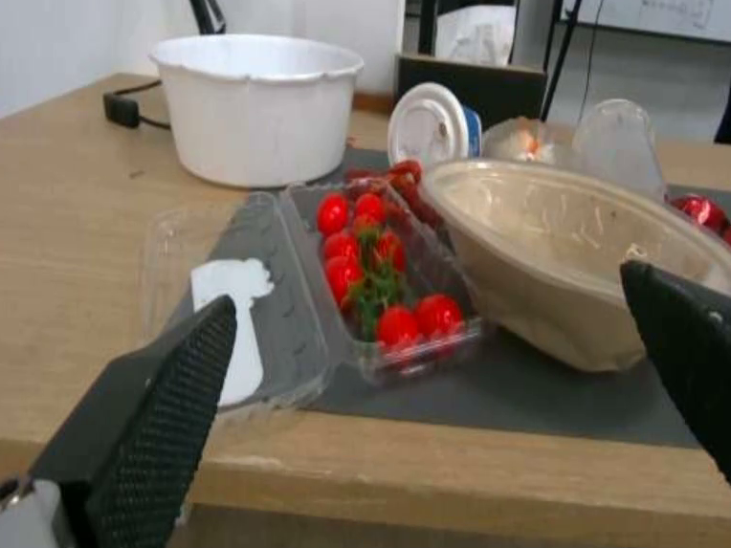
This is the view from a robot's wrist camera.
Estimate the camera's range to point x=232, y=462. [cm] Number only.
22.1
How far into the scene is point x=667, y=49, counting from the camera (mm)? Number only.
2597
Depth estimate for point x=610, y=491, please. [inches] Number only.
8.6
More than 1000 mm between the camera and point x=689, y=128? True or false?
true
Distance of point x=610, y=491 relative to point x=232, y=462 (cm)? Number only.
17.9
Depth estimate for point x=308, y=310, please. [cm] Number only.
27.6
